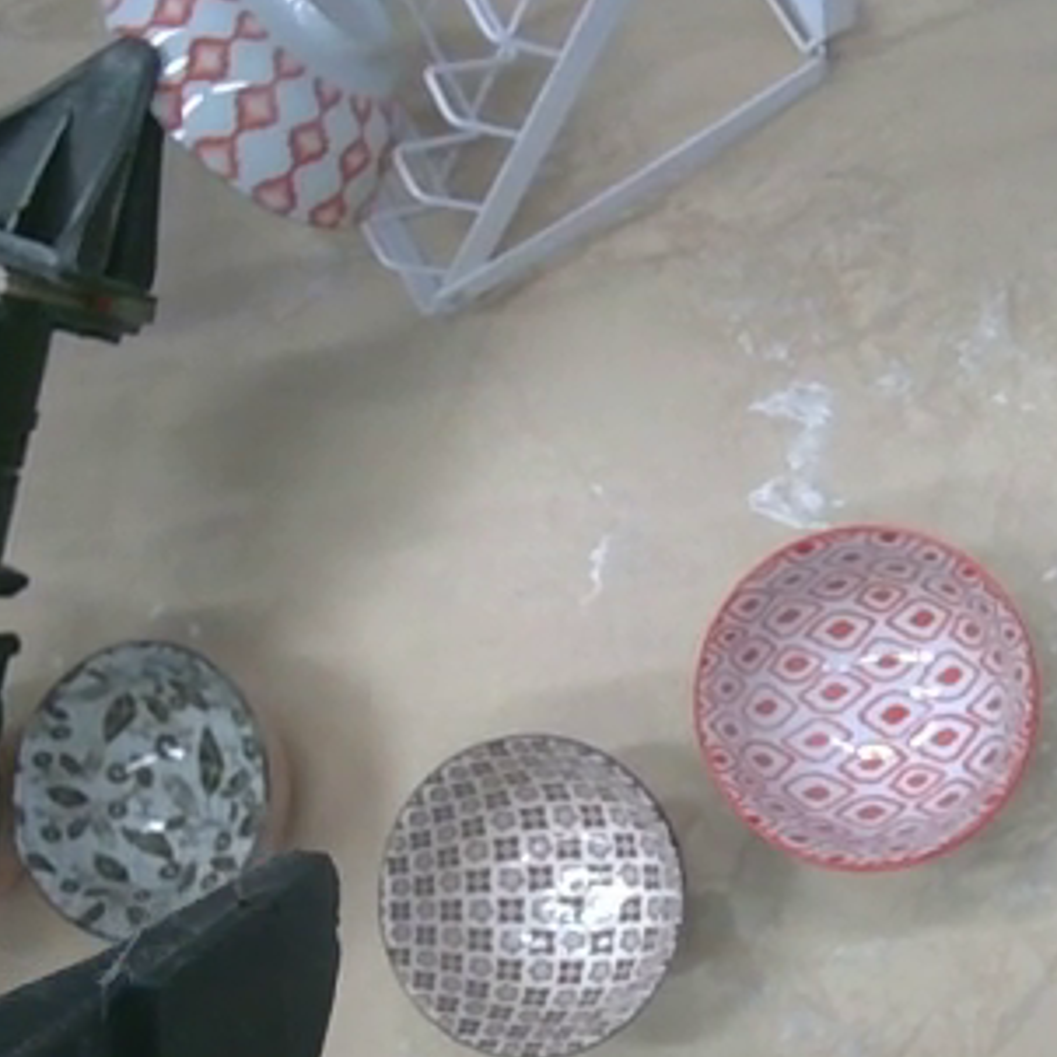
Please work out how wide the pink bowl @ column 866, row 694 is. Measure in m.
Around 0.118 m.

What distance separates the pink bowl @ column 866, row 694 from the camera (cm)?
Around 51.3 cm.

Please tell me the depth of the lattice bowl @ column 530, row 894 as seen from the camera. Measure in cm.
Around 53.2 cm.

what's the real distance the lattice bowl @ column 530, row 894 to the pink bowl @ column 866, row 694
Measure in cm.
Around 15.0 cm.

